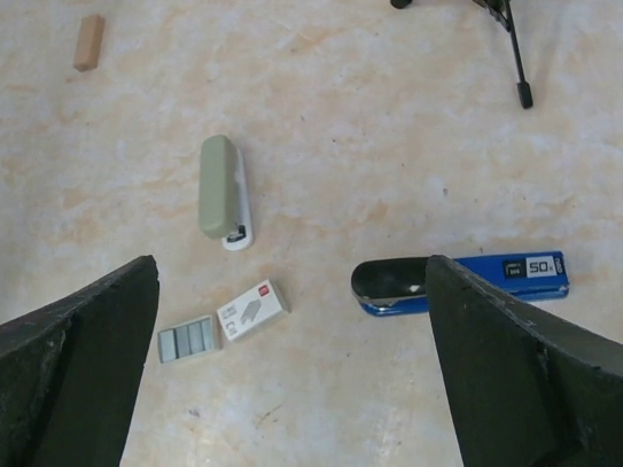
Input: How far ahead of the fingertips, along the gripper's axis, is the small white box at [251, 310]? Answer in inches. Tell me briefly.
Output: The small white box at [251, 310] is 4.5 in ahead.
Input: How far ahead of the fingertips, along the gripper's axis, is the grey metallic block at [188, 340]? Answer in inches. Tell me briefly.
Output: The grey metallic block at [188, 340] is 4.1 in ahead.
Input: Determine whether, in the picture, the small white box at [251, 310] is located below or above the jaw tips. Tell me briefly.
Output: In the picture, the small white box at [251, 310] is below the jaw tips.
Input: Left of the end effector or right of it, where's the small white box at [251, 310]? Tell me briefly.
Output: Left!
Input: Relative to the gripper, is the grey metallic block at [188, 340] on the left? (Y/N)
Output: Y
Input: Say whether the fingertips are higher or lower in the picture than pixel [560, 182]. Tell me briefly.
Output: In the picture, the fingertips appear lower than pixel [560, 182].
